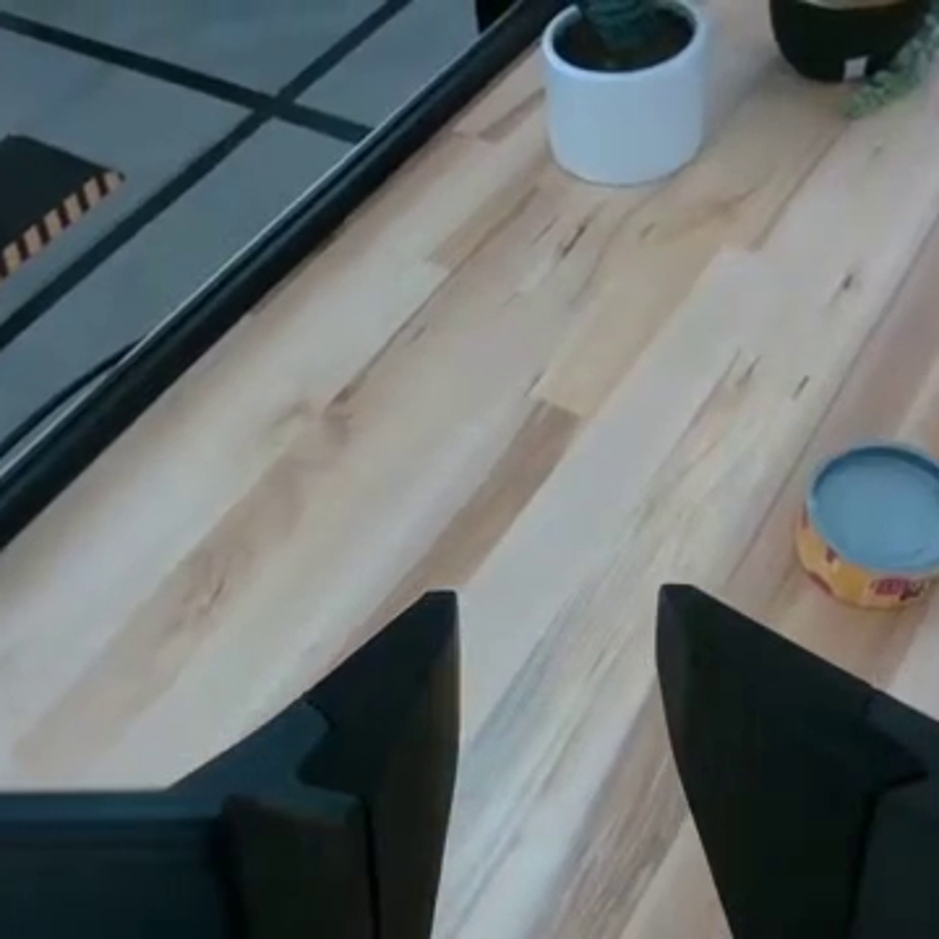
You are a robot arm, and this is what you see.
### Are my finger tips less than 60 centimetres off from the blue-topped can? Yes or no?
Yes.

